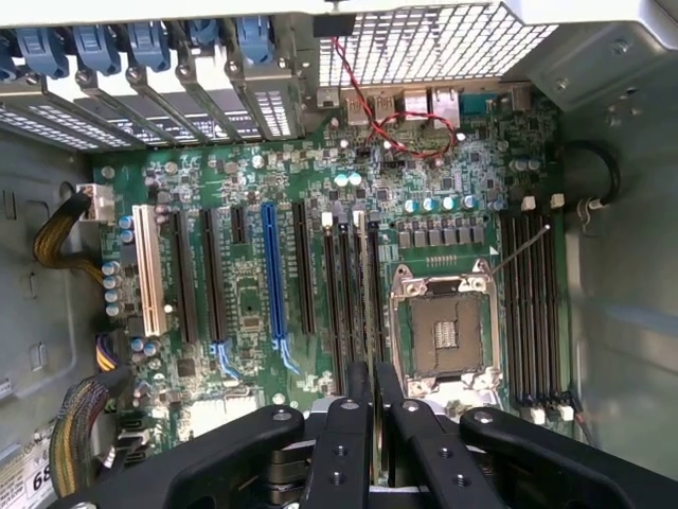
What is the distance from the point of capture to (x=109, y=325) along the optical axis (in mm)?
285

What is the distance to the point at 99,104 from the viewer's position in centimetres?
19.2

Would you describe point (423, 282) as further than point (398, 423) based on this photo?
Yes

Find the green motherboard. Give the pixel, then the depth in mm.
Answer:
(477, 180), 294 mm

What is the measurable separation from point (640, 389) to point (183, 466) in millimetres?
261

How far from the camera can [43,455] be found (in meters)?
0.23

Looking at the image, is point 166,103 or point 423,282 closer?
point 166,103

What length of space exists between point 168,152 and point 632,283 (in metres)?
0.30

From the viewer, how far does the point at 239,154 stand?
11.25 inches

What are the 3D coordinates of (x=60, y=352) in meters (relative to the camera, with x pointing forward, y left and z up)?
(0.246, 0.165, -0.056)

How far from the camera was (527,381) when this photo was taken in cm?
29.9

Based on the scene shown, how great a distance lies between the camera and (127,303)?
0.936 feet

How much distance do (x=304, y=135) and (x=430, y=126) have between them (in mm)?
84

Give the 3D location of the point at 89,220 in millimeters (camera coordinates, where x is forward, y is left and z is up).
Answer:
(260, 156, 25)

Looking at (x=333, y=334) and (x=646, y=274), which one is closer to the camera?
(x=646, y=274)

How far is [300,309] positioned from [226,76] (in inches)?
6.23

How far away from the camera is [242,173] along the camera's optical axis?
0.29 metres

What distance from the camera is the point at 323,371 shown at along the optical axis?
295mm
